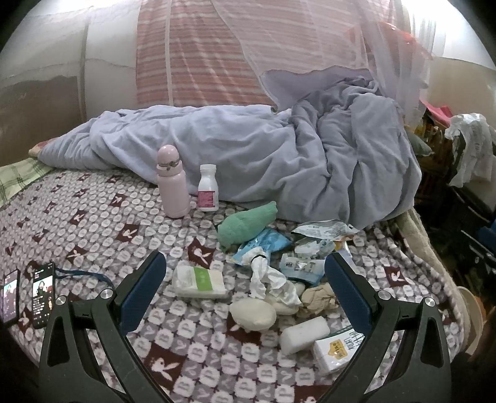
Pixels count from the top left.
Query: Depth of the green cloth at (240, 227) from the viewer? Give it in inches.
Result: 13.6in
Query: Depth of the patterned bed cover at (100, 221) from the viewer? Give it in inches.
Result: 15.0in
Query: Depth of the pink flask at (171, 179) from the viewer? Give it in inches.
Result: 14.8in
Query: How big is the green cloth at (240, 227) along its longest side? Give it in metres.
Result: 0.117m
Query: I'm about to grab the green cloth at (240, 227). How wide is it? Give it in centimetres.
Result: 5.3cm
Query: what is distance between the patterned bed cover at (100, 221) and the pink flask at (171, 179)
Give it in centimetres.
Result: 23.1cm
